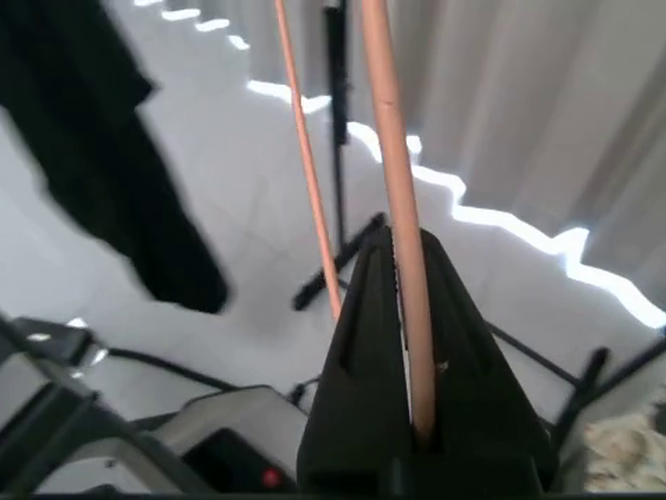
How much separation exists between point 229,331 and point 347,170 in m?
0.639

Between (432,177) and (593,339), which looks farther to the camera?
(432,177)

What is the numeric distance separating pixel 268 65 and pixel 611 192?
119.4 centimetres

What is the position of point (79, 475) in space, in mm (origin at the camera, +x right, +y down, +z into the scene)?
(-219, 196, 396)

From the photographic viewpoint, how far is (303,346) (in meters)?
1.172

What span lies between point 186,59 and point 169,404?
1.365m

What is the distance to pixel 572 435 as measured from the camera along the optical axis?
3.190ft

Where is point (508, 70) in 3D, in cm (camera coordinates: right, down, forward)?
(41.5, -42.5, 102.9)

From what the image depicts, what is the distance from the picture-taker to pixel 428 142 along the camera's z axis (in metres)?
1.365

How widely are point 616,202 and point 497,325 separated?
423 mm

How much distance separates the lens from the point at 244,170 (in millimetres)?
1502

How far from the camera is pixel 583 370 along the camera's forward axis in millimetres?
1073

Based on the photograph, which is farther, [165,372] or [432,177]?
[432,177]

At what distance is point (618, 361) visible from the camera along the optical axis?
1.071 m

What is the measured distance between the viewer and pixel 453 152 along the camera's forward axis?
1.333 meters

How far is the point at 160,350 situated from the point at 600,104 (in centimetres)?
120.9

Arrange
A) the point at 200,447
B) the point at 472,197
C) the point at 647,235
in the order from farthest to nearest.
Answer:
the point at 472,197 → the point at 647,235 → the point at 200,447

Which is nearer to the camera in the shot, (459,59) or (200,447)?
(200,447)

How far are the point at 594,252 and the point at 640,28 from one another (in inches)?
22.64

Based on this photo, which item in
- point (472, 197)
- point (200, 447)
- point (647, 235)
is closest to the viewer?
point (200, 447)

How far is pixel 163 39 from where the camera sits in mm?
1900

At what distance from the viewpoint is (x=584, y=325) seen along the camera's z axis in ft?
3.726

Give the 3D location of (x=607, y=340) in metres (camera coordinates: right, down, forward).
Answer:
(0.707, 0.234, 1.106)
